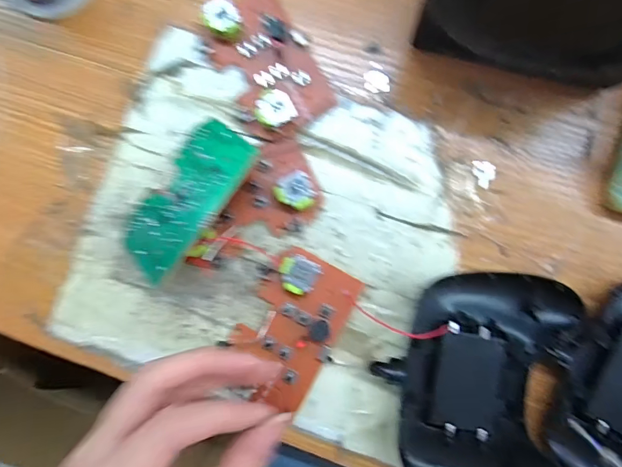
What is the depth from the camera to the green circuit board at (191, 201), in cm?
24.0
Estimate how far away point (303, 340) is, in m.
0.24
